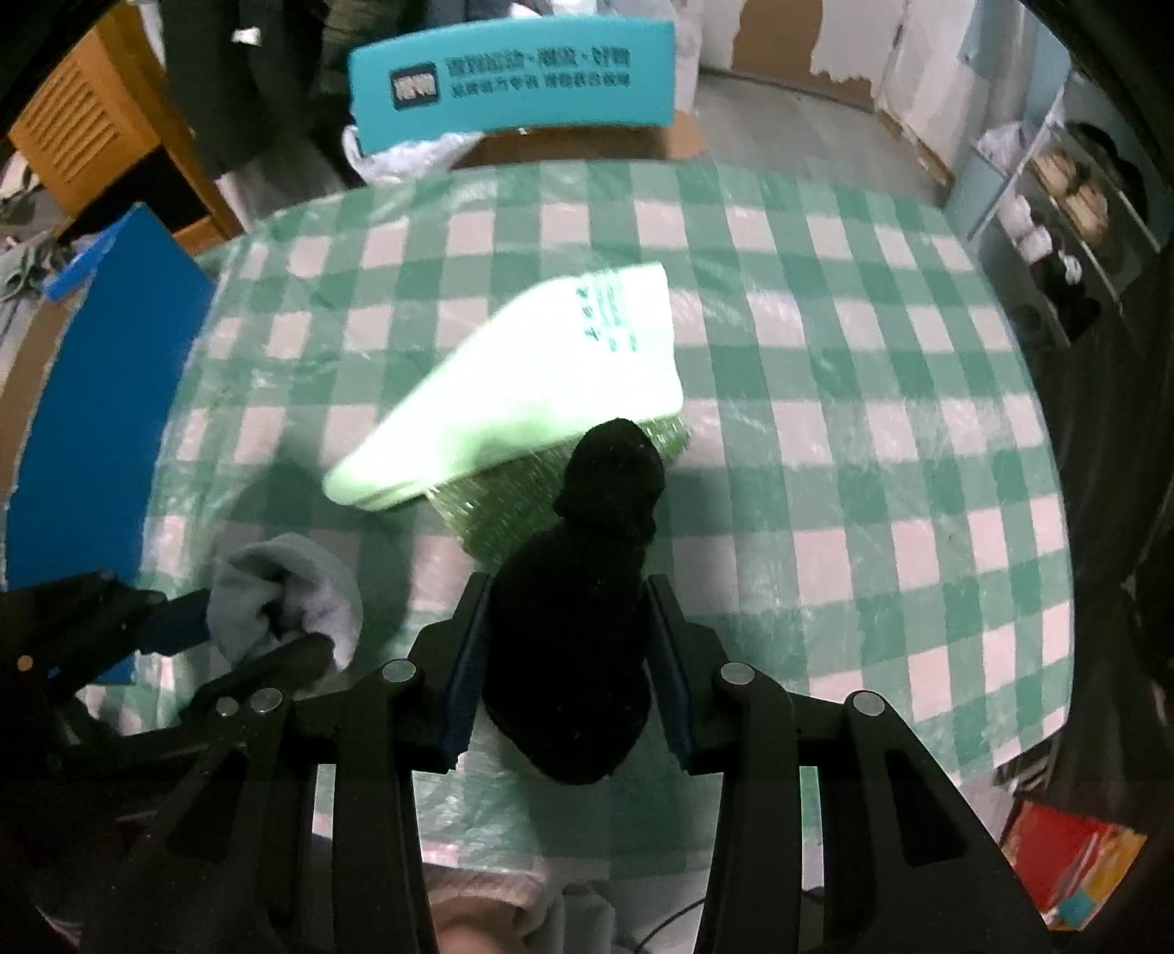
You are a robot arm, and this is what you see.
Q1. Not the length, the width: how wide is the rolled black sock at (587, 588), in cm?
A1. It's about 4.0 cm across.

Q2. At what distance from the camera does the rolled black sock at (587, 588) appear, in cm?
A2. It's about 9.8 cm away.

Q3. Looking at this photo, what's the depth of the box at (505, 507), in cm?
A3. Its depth is about 17.7 cm.

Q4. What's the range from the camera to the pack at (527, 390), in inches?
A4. Approximately 6.9 in.

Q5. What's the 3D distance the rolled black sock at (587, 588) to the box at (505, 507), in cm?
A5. They're about 8.5 cm apart.

